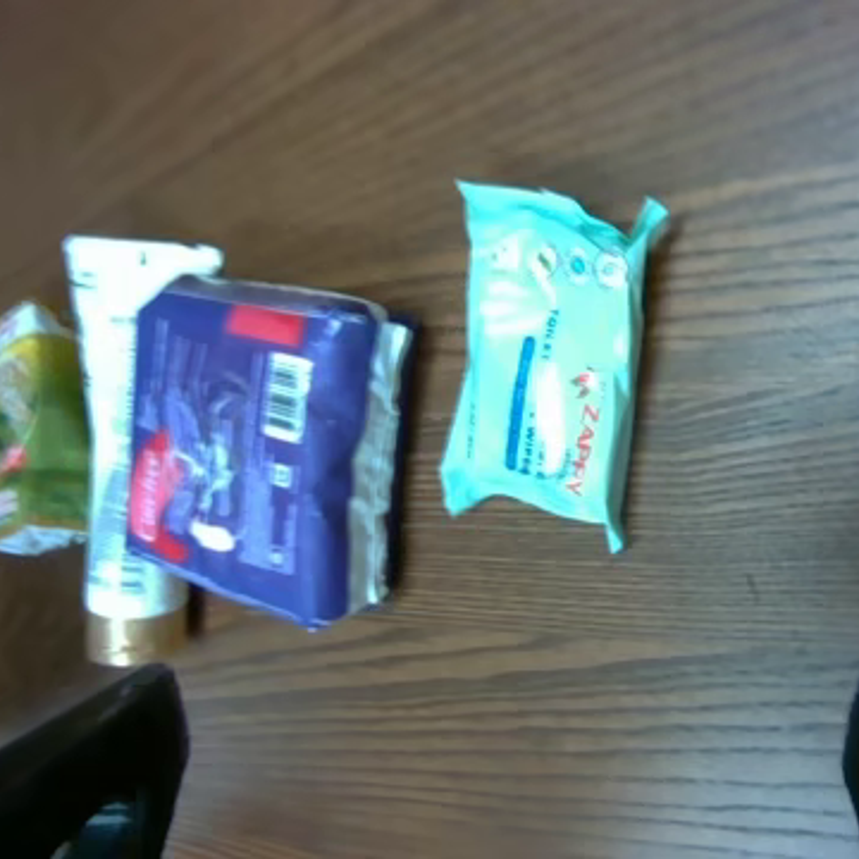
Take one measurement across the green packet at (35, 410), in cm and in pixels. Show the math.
Physical size ≈ 12.9 cm
Edges: (35, 306), (35, 552)
Size in pixels = 552 − 306 = 246 px
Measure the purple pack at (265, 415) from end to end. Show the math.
Physical size ≈ 13.0 cm
Edges: (248, 604), (278, 288)
Size in pixels = √((278 − 248)² + (604 − 288)²) = 317 px
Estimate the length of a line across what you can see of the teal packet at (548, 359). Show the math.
Physical size ≈ 11.2 cm
Edges: (536, 504), (563, 195)
Size in pixels = √((563 − 536)² + (504 − 195)²) = 310 px
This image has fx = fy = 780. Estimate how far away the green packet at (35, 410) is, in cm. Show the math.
Depth = focal length × physical size / size in pixels = 780 × 12.9 / 246 = 40.9 cm
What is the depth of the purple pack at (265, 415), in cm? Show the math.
Depth = focal length × physical size / size in pixels = 780 × 13.0 / 317 = 32.0 cm
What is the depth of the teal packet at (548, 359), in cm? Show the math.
Depth = focal length × physical size / size in pixels = 780 × 11.2 / 310 = 28.2 cm
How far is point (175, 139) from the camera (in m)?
0.398
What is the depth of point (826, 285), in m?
0.256
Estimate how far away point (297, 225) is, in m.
0.363
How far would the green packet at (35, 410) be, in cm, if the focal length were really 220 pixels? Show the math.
Depth = focal length × physical size / size in pixels = 220 × 12.9 / 246 = 11.5 cm
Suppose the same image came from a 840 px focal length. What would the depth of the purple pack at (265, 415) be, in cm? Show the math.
Depth = focal length × physical size / size in pixels = 840 × 13.0 / 317 = 34.4 cm
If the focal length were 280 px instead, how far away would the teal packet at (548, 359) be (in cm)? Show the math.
Depth = focal length × physical size / size in pixels = 280 × 11.2 / 310 = 10.1 cm
